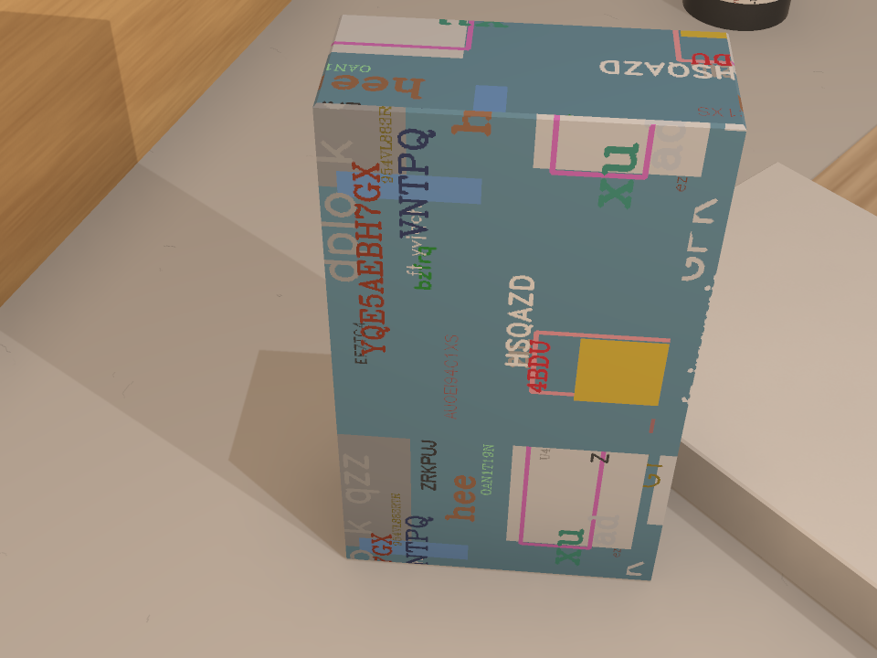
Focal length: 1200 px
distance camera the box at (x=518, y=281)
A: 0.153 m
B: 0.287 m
B
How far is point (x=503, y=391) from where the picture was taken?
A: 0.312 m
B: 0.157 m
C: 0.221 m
A
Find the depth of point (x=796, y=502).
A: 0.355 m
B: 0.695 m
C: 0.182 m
A
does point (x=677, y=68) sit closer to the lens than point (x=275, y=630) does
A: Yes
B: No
A
